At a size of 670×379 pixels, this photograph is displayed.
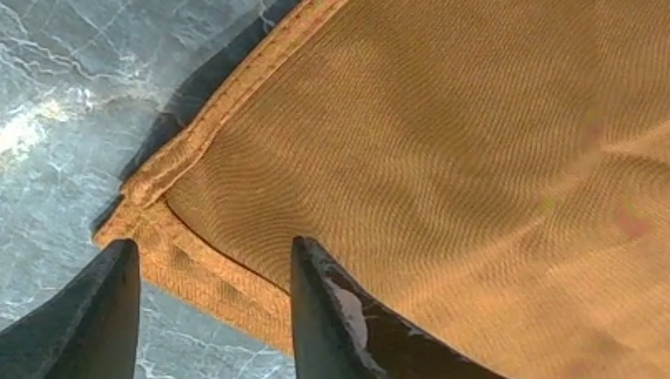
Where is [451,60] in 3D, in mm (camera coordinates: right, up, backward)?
(28, 32, -180)

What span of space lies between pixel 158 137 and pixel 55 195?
0.03 metres

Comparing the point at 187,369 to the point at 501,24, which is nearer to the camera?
the point at 501,24

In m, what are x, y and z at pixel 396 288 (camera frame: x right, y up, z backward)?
(0.018, -0.030, -0.224)

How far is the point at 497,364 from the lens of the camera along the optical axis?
0.26 m

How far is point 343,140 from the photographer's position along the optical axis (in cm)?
18.6

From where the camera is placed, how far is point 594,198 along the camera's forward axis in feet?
0.73

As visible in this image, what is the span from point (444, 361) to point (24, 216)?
0.409ft

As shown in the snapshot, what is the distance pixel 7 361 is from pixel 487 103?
14.1 cm

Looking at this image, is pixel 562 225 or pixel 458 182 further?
pixel 562 225

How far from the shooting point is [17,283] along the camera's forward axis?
18.5cm

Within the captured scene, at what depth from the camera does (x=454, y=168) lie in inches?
7.94

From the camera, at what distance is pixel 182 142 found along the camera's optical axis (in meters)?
0.17

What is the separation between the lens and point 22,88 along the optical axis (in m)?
0.15

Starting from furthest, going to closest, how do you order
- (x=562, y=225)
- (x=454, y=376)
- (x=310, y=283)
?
(x=562, y=225)
(x=310, y=283)
(x=454, y=376)

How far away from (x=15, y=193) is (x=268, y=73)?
0.227 ft

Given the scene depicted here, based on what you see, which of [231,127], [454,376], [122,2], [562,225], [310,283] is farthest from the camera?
[562,225]

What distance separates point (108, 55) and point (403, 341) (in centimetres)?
9.7

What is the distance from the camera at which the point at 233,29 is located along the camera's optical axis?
15.9cm

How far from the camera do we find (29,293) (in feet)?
0.62

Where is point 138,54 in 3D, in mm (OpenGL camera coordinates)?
(-44, 31, -156)

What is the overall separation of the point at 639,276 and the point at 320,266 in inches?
6.33

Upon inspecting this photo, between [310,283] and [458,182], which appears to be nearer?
[310,283]
